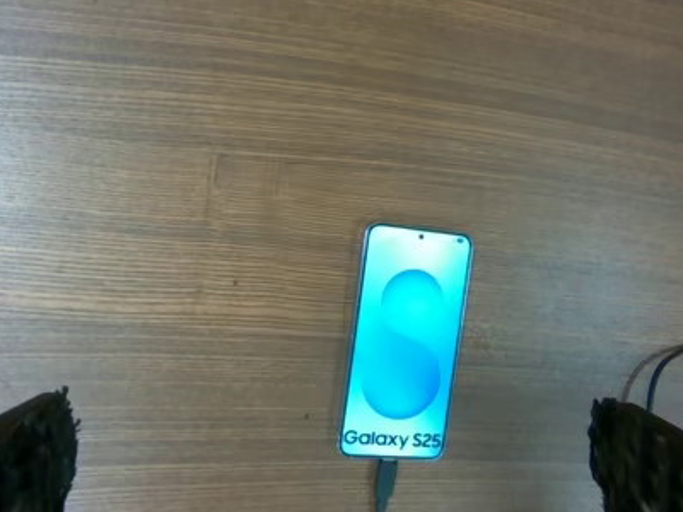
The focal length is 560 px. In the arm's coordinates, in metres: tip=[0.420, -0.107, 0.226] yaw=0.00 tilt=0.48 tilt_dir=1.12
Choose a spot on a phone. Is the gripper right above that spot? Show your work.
Phone: at (417, 258)
Where the gripper would land: (252, 278)
Gap right in the image ~ 0.101 m
Gap up in the image ~ 0.011 m
Image right, in the arm's axes = (cos(yaw), sin(yaw)) = (cos(0.00), sin(0.00)) = (1.000, 0.000)
Image up, in the arm's axes = (-sin(yaw), cos(yaw)) = (0.000, 1.000)
Move = gap right * image right + gap up * image up = 0.101 * (1.000, 0.000) + 0.011 * (0.000, 1.000) = (0.101, 0.011) m
New position = tip + move = (0.420, -0.107) + (0.101, 0.011) = (0.521, -0.096) m
Distance to move = sqrt(0.101**2 + 0.011**2) = 0.102 m
Lined up (within 0.02 m)? 0.102 >= 0.02, so no
